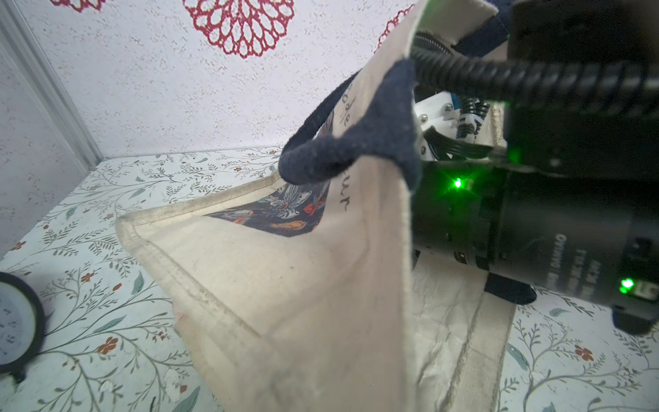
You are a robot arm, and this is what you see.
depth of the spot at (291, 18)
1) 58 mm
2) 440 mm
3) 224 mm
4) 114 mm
2) 440 mm

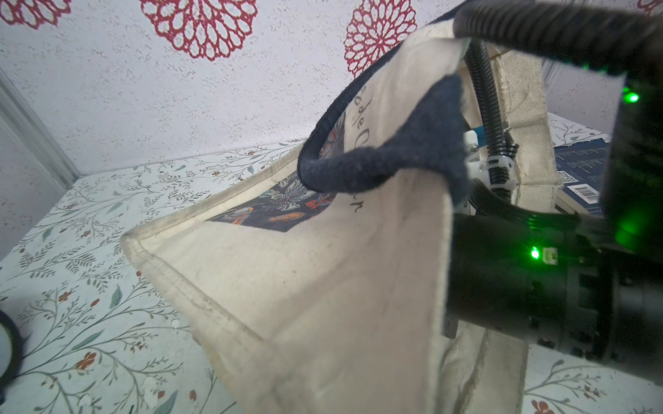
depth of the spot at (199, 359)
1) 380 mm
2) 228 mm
2) 228 mm

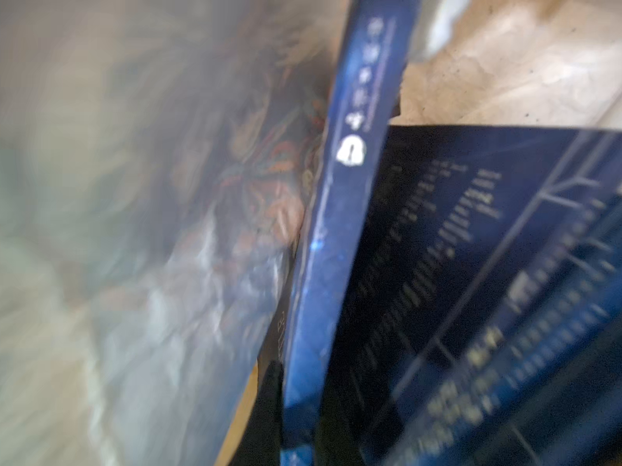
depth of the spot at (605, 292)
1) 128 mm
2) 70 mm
2) 70 mm

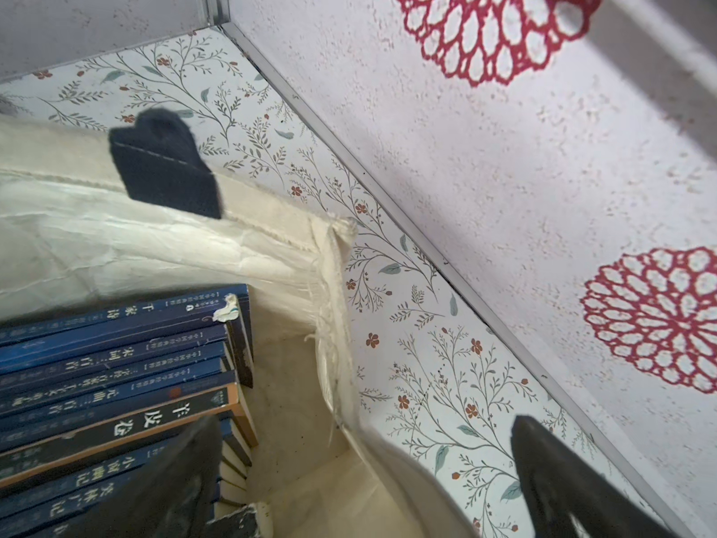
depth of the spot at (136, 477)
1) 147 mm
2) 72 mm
2) 72 mm

